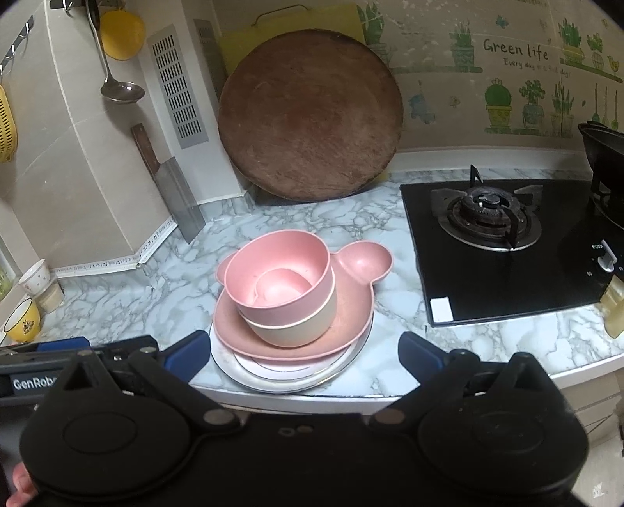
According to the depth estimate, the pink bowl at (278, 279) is 33.1cm from the camera.
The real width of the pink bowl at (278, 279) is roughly 10.8cm.
